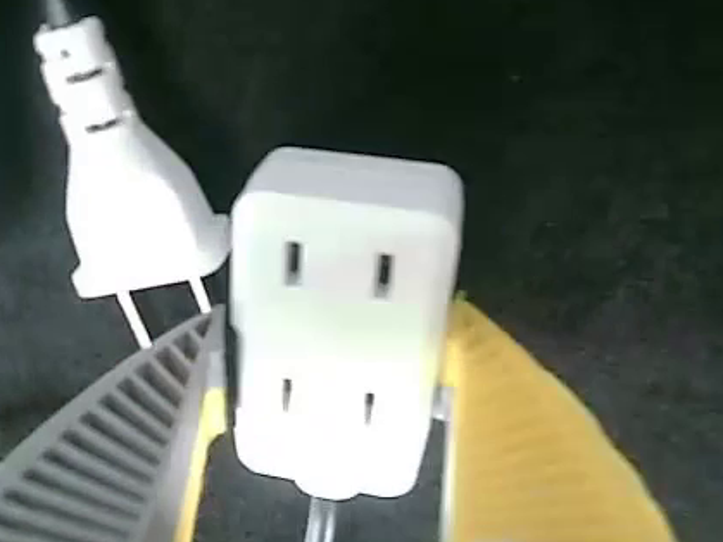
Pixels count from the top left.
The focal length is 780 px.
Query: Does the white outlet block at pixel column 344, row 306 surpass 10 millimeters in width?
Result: yes
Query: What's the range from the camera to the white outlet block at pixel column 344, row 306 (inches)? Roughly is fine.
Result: 5 inches
